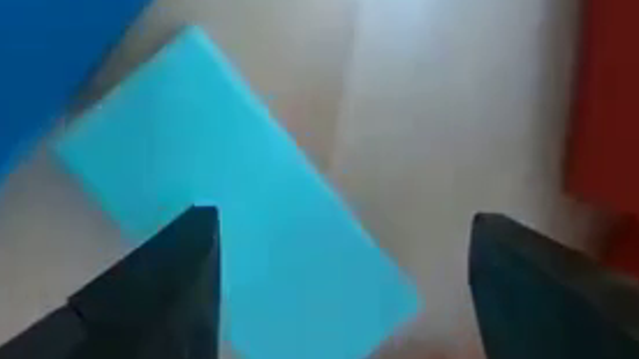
the point at x=582, y=72 depth value (cm) = 14
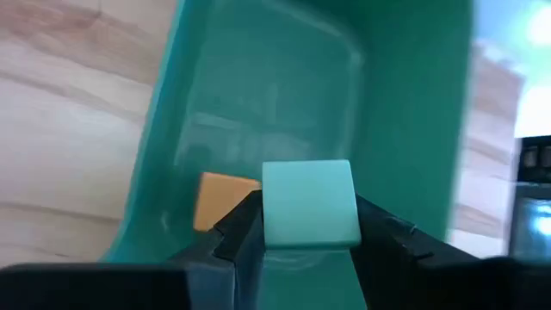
the point at x=112, y=98 depth value (cm) = 15
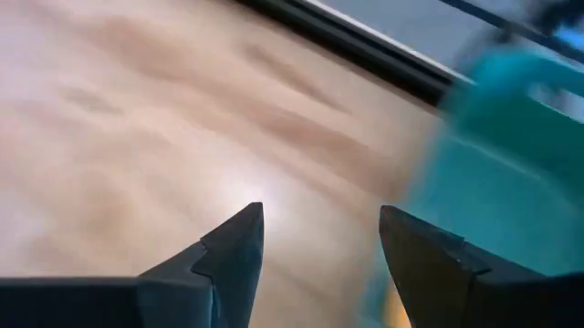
the point at x=75, y=24 depth value (cm) = 25
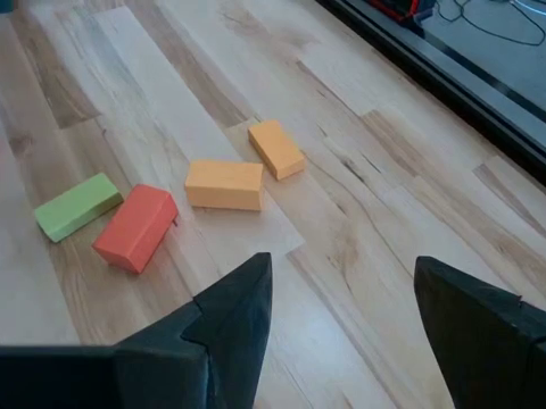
the point at x=165, y=207 depth value (cm) = 30
